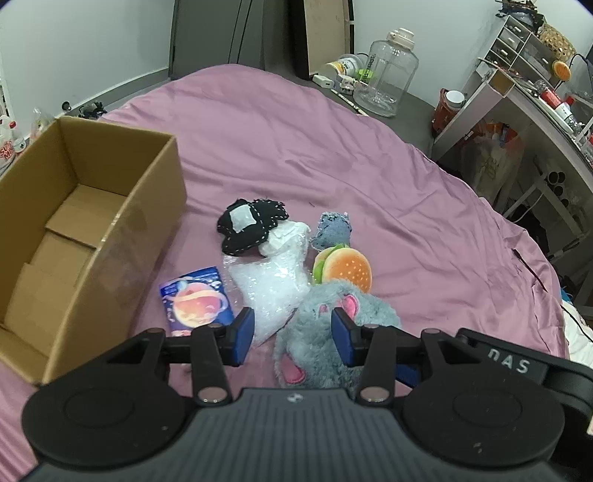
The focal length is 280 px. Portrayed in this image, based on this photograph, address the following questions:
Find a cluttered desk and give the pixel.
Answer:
(520, 96)

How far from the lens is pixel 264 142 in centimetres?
34.6

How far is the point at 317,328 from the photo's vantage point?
156 millimetres

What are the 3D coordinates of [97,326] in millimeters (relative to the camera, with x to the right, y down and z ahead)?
(-115, 49, 124)

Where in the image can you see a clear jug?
(386, 74)

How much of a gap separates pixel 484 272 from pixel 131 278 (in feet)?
1.278

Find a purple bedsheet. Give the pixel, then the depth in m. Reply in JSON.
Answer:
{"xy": [334, 148], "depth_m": 0.373}

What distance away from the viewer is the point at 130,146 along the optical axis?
7.55 inches

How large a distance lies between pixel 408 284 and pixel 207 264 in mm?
198

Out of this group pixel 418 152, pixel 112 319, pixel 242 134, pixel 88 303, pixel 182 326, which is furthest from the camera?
pixel 418 152

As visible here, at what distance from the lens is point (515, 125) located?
54.2 cm

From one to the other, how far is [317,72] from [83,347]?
721 mm

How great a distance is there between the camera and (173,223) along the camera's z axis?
217mm

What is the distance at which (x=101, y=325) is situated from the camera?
12.8 cm

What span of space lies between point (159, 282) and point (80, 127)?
16.3cm

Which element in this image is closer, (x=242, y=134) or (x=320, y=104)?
(x=242, y=134)

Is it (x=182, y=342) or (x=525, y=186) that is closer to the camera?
(x=182, y=342)

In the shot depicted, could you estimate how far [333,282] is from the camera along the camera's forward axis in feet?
0.617

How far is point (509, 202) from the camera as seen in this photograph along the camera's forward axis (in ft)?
2.168

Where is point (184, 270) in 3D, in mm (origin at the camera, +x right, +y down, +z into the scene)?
(-95, 25, 222)
